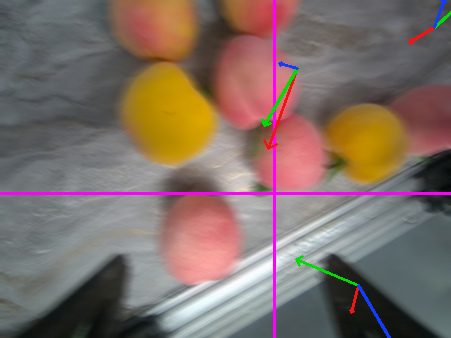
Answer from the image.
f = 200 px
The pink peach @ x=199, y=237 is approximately 79 mm in width.
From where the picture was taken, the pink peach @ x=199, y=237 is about 174 mm away.
